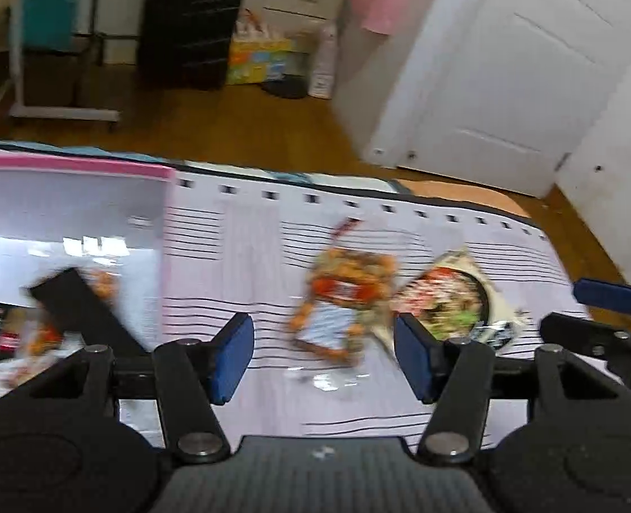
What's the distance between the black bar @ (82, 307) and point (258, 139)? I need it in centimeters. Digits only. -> 117.5
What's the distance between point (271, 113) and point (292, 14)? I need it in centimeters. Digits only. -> 45.7
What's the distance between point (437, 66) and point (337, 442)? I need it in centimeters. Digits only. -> 136.9
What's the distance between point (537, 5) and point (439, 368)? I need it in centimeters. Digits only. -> 145.1
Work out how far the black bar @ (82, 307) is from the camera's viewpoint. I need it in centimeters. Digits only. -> 29.6
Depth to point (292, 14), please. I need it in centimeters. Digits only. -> 153.0
